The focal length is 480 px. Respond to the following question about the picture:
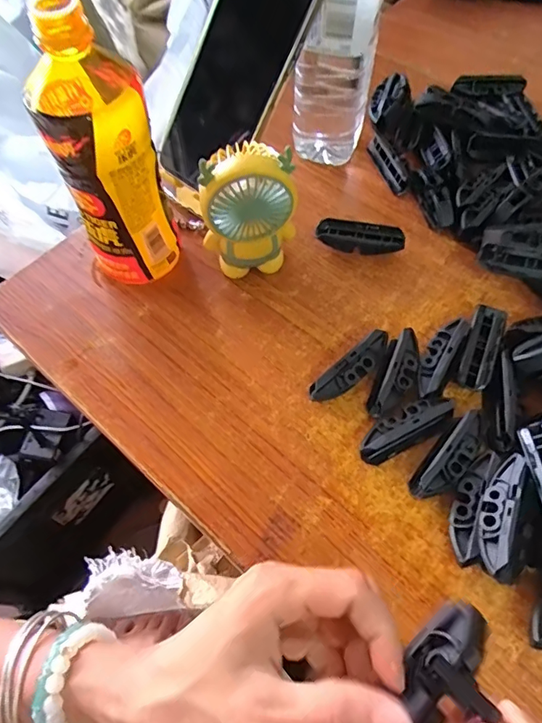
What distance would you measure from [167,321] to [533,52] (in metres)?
0.535

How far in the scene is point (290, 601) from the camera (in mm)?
198

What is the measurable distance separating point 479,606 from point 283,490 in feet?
0.427

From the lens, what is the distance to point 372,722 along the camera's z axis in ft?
0.552

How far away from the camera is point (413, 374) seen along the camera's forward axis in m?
0.338

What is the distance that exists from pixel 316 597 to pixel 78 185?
29.1 cm

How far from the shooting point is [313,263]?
409 mm

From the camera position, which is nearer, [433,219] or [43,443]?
[433,219]

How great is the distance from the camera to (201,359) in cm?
36.2

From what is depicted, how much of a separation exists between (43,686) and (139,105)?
0.314m

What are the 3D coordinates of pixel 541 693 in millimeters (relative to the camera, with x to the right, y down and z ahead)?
(144, 177, 258)

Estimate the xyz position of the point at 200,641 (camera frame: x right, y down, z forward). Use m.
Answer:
(-0.029, 0.115, 0.195)

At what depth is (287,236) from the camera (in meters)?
0.385

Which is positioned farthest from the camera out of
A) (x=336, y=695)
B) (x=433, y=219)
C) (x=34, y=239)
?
(x=34, y=239)

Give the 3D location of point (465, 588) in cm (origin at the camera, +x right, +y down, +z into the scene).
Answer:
(11.4, 13.4, 28.4)

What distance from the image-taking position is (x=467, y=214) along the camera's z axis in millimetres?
406

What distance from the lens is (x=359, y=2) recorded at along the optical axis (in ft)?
1.153

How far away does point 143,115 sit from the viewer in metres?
0.299

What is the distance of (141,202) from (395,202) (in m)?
0.234

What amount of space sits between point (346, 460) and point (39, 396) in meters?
0.555

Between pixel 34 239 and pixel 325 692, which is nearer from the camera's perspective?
pixel 325 692

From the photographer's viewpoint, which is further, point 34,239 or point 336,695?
point 34,239

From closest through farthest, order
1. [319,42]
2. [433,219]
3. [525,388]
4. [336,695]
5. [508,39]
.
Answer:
1. [336,695]
2. [525,388]
3. [319,42]
4. [433,219]
5. [508,39]
